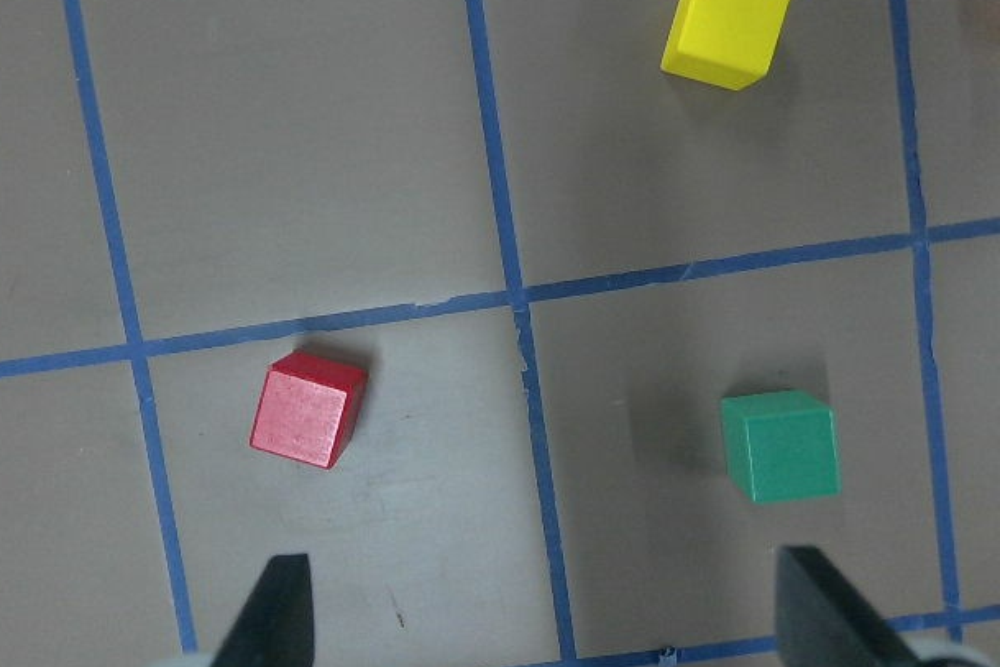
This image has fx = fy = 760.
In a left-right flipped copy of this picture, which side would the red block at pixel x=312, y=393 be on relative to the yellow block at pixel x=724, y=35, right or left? right
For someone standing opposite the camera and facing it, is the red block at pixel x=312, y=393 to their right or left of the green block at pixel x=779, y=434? right
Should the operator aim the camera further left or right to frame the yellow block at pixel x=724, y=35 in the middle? right
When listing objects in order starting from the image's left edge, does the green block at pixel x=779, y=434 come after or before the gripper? after
